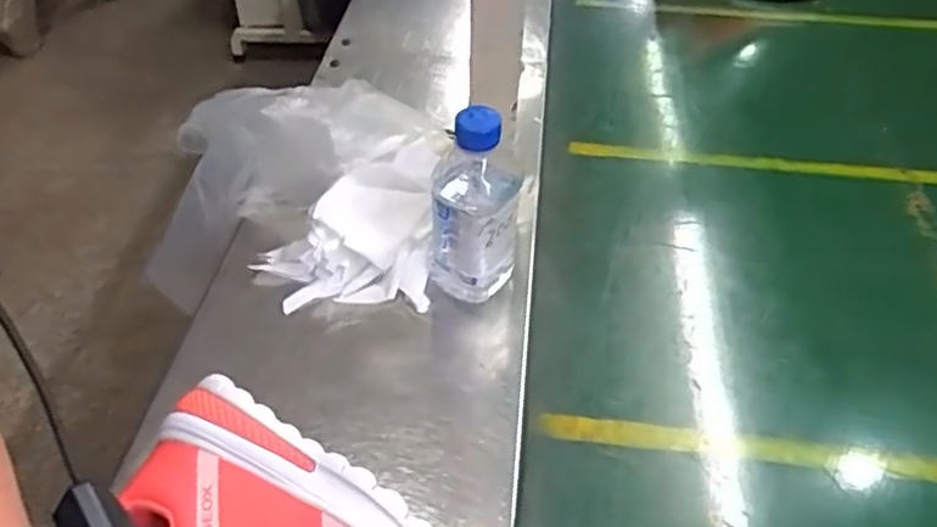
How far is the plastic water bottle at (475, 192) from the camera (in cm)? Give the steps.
Edges: (484, 106), (465, 303)
Actual size ≈ 15.1 cm
Size in the image = sqrt((484 - 465)^2 + (303 - 106)^2) = 198 px
Focal length ≈ 730 px
Depth = focal length * actual size / size in the image = 730 * 15.1 / 198 = 55.7 cm
